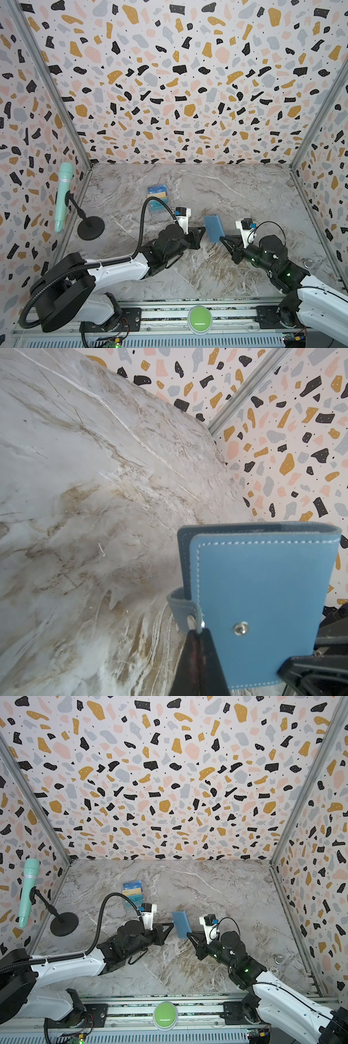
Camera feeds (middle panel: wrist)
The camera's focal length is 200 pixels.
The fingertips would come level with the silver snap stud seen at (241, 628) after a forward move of 1 cm.
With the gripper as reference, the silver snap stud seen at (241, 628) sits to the right.
